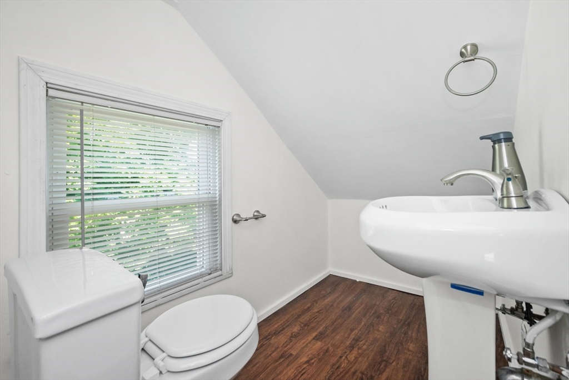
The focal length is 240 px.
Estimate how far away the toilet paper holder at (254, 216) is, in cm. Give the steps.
Edges: (232, 221), (265, 214)
Real size ~ 21.0 cm
Size in pixels = sqrt((265 - 232)**2 + (221 - 214)**2) = 34 px
Depth = focal length * real size / size in pixels = 240 * 21.0 / 34 = 148.2 cm
